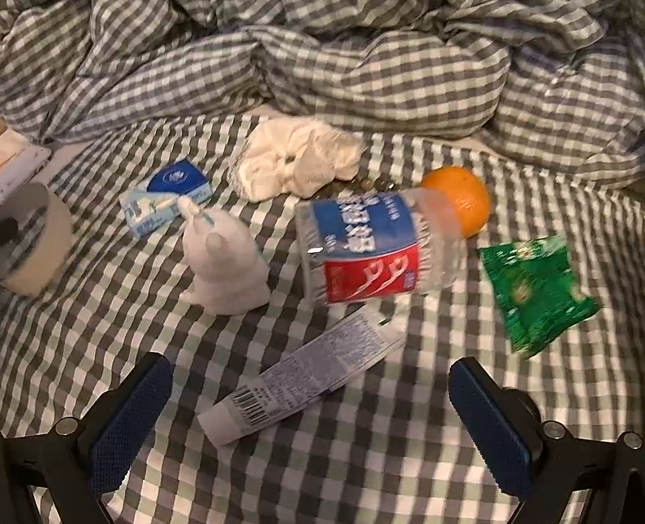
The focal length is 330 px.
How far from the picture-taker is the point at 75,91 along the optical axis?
10.93 inches

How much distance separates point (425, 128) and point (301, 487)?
0.30m

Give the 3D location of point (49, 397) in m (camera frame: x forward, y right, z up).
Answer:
(0.148, -0.176, -0.089)

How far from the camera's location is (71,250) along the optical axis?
22.6 centimetres

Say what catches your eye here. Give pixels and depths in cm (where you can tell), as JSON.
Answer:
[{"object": "small blue carton", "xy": [166, 204], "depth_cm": 23.3}, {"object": "green packet", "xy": [538, 292], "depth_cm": 17.6}, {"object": "water bottle", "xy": [371, 244]}, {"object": "white figurine", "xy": [226, 260], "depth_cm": 16.3}, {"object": "white tube", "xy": [339, 357], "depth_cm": 17.3}]

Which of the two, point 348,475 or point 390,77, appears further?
point 390,77

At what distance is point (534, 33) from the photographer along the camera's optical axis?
0.641 ft

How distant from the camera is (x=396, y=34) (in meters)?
0.26

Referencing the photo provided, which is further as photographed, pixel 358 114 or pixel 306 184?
pixel 358 114

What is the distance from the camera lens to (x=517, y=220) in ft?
0.78

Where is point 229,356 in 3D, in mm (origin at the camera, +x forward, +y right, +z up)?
(173, -51, -52)

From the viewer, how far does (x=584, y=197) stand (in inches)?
9.60

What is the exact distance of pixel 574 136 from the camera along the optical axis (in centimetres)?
24.1

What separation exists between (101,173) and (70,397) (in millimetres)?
229

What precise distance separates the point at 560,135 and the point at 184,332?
362 millimetres

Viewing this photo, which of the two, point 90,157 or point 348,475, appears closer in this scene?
point 348,475

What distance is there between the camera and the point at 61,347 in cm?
16.9

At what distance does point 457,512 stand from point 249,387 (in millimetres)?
126
